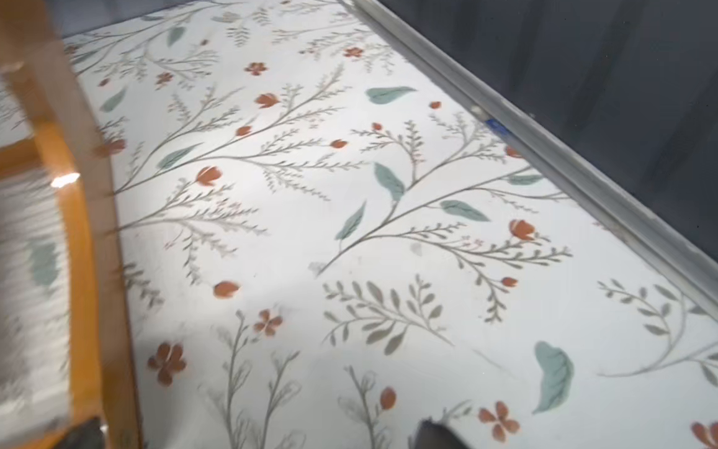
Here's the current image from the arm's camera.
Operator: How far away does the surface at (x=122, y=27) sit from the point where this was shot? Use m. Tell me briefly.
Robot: 0.359m, roughly.
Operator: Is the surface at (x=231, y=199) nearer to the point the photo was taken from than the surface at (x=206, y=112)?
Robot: Yep.
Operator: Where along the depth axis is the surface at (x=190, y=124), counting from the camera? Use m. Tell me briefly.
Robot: Somewhere near 0.271m.
